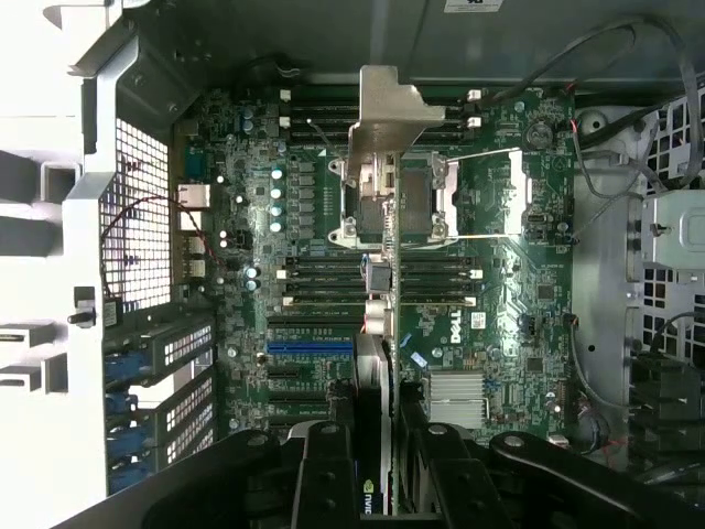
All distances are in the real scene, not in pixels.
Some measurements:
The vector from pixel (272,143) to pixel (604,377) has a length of 33 cm.
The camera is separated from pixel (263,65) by 31 cm.
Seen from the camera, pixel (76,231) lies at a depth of 20 cm.
